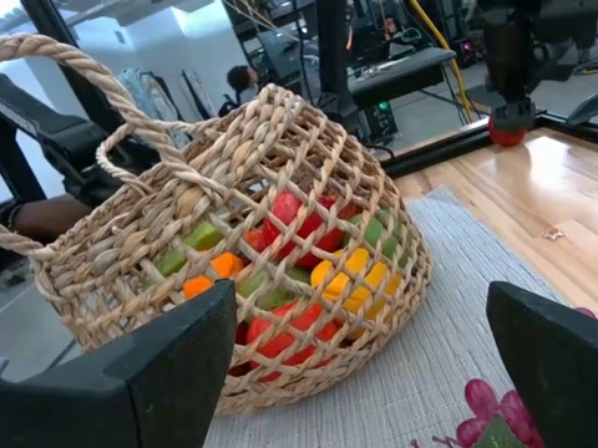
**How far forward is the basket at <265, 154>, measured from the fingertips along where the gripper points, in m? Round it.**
0.17m

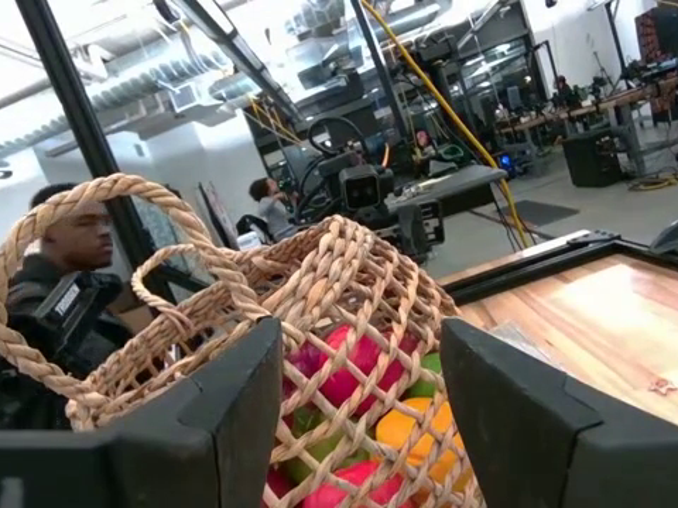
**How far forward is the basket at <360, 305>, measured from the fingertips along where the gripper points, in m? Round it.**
0.16m

